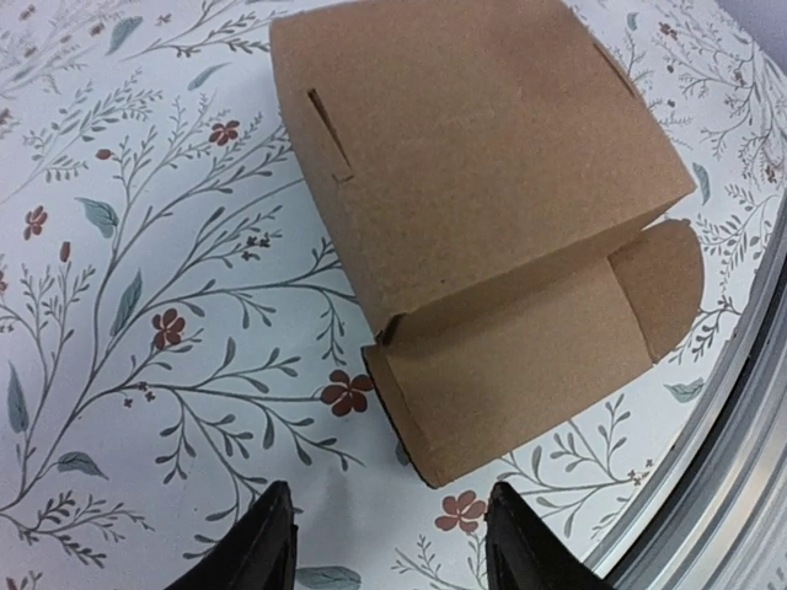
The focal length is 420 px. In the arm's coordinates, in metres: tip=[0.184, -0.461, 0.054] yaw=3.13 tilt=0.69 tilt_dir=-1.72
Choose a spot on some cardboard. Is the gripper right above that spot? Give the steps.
Cardboard: at (485, 160)
Where the gripper would land: (376, 469)
Offset right in the image ≈ 0.023 m
Offset up in the image ≈ 0.084 m
Image right, in the arm's axes = (cos(yaw), sin(yaw)) = (cos(3.13), sin(3.13)) = (-1.000, 0.012)
Image up, in the arm's axes = (-sin(yaw), cos(yaw)) = (-0.012, -1.000)
Move = offset right × image right + offset up × image up = 0.023 × (-1.000, 0.012) + 0.084 × (-0.012, -1.000) = (-0.024, -0.084) m
Goal = tip + move = (0.184, -0.461) + (-0.024, -0.084) = (0.160, -0.545) m
Distance to move = √((-0.024)² + (-0.084)²) = 0.087 m
Lined up (within 0.02 m)? 0.087 ≥ 0.02, so no
